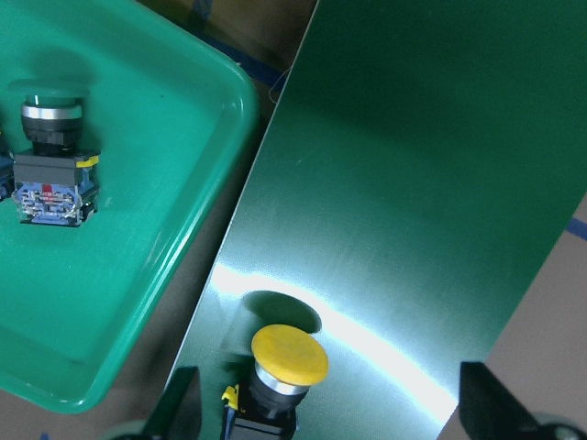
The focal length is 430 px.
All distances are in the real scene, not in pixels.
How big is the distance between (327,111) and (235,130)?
6.6 centimetres

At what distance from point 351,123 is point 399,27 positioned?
4.4 centimetres

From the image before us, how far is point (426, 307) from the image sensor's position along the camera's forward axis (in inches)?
8.45

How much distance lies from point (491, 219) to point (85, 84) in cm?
23.2

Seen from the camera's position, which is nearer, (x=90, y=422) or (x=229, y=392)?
(x=229, y=392)

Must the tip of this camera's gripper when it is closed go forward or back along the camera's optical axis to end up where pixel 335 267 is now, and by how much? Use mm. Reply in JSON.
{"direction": "forward", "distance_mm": 48}

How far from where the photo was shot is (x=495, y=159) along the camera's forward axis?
0.196 meters

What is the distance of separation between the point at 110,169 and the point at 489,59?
0.704ft

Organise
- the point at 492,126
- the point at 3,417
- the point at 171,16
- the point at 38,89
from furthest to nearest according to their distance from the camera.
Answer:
the point at 3,417
the point at 171,16
the point at 38,89
the point at 492,126

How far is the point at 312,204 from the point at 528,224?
0.104 metres

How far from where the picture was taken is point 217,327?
216 mm

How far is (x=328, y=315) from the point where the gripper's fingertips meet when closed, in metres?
0.056

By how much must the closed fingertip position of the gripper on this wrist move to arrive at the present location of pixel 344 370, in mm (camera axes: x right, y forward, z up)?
(14, 64, -22)

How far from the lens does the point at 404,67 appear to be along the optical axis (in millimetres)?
185

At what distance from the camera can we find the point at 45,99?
22.0 centimetres

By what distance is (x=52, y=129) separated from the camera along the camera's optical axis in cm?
22.5

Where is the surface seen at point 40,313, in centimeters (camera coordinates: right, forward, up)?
(-17.1, 28.6, -6.3)

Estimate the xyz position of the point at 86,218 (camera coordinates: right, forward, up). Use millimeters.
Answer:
(-122, 250, 1)

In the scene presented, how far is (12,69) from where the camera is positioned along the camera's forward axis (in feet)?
0.796

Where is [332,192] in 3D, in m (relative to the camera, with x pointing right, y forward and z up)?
(0.017, 0.199, 0.013)

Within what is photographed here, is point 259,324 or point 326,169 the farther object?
point 259,324

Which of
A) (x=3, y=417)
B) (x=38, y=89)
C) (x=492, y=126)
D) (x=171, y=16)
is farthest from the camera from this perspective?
(x=3, y=417)

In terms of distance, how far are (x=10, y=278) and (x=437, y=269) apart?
26.6 centimetres

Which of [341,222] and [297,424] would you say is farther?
[297,424]

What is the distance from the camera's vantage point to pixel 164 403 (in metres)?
0.120

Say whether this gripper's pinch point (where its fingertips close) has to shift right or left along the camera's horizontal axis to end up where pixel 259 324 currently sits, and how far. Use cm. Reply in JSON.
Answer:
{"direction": "left", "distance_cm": 3.0}

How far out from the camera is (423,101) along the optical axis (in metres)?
0.188
